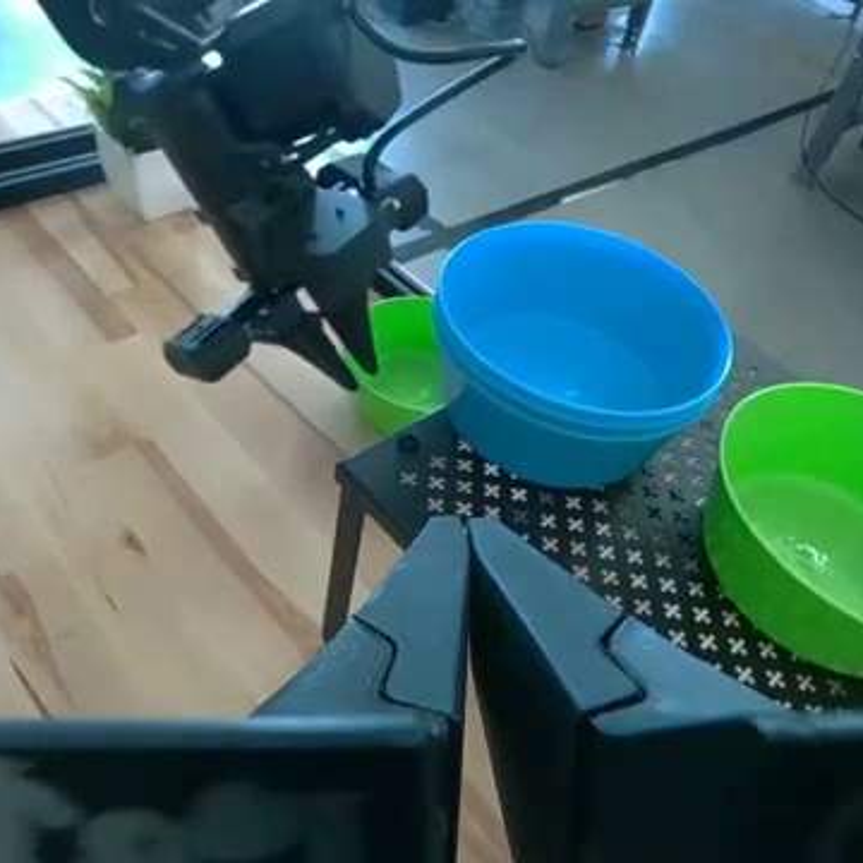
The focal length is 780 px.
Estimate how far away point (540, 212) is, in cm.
243.2
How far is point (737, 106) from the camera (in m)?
3.210
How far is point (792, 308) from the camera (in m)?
2.245
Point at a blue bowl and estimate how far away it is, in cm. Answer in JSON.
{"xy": [586, 336], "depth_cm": 36.6}
